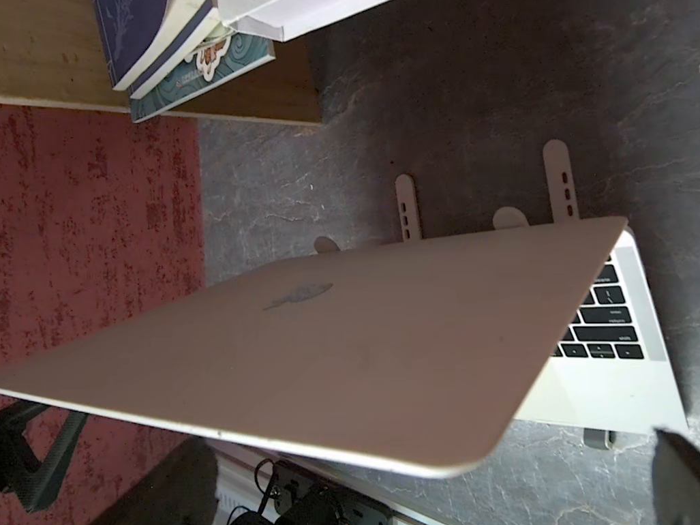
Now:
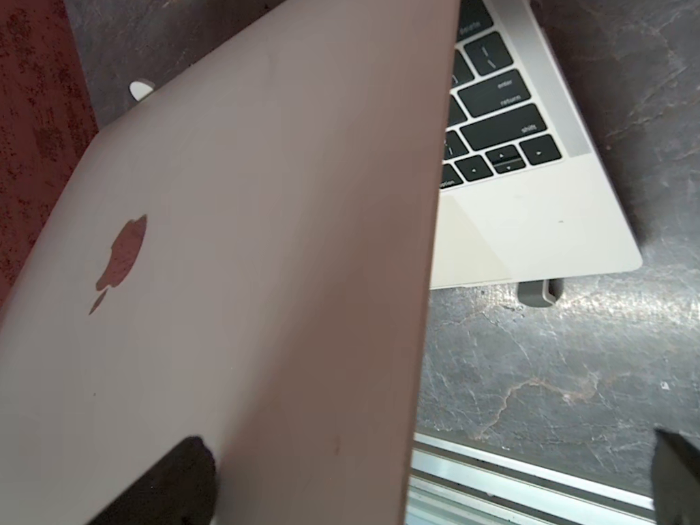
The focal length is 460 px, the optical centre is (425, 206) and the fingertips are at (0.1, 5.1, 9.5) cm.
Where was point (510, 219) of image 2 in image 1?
[592, 386]
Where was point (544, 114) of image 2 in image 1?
[638, 332]
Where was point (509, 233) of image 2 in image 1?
[588, 394]
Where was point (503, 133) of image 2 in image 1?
[604, 336]
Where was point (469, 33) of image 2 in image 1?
[600, 282]
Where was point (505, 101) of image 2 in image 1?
[612, 320]
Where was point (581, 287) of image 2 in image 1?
[635, 439]
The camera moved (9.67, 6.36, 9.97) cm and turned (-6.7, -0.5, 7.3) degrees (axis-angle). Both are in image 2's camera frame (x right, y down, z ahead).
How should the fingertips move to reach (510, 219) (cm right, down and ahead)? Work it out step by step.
Same point in image 1: (592, 386)
Lens distortion: small
Without the rotation = (592, 386) rotated by (6.7, 0.5, -7.3) degrees = (608, 305)
Disparity in x = 608 − 510 = 98 px
Pixels from centre = 608 − 425 = 183 px
Depth = (focal length × move right − pixels from centre × move ahead) / disparity = (460 × 9.67 − 183 × 9.97) / 98 = (4448.2 − 1824.51) / 98 = 2623.69 / 98 = 26.8 cm
Right of the camera = (x − centre x) × depth / focal length = (510 − 425) × 26.8 / 460 = 5.0 cm
Down from the camera = (y − centre y) × depth / focal length = (219 − 206) × 26.8 / 460 = 0.8 cm
Offset = (right, down, depth) − fingertips = (5.0, 0.8, 26.8) − (0.1, 5.1, 9.5) = (4.9, -4.3, 17.3) cm
Between the fingers? no
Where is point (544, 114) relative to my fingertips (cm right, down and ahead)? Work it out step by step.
Same point in image 1: (638, 332)
Lens distortion: small, but non-square pixels can throw off triangulation
Depth ≈ 21.1 cm
Right of the camera ≈ 5.5 cm
Down from the camera ≈ -3.9 cm
Offset = (right, down, depth) − fingertips = (5.5, -3.9, 21.1) − (0.1, 5.1, 9.5) = (5.4, -9.0, 11.6) cm
Between the fingers? no
